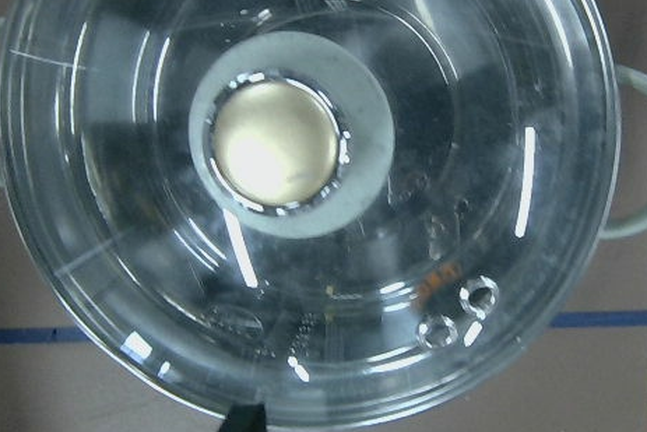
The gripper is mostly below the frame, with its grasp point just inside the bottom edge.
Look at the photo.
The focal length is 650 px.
**Question:** How far should the end effector advance along its axis to be level with the lid at (308, 108)? Tell me briefly.
**Answer:** Around 3.9 cm forward.

**Question:** Which way is the lid at (308, 108) from the fingertips, left or right, and how far? Tell me briefly.
**Answer:** About 4.2 cm left, I think.

